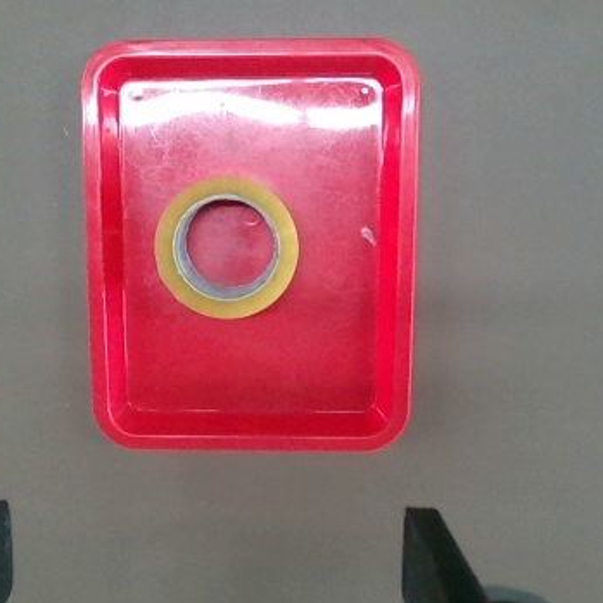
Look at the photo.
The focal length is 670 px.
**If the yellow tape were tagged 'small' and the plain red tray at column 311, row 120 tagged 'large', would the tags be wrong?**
no

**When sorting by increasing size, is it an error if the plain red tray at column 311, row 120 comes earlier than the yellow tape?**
yes

